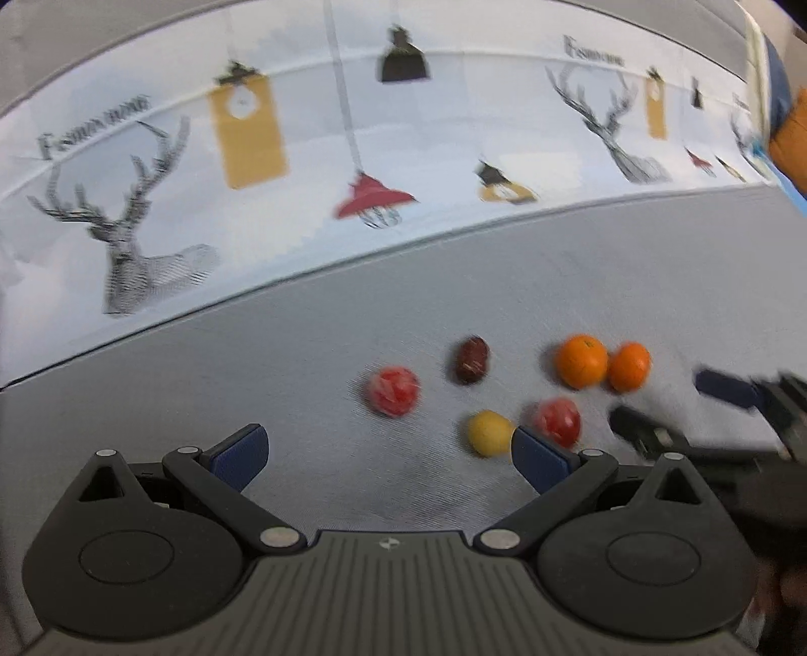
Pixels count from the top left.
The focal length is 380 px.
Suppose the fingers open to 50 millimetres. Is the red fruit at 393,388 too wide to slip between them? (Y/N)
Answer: N.
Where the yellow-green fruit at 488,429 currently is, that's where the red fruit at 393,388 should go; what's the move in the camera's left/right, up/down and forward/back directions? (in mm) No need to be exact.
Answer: Right 55 millimetres, down 23 millimetres, back 10 millimetres.
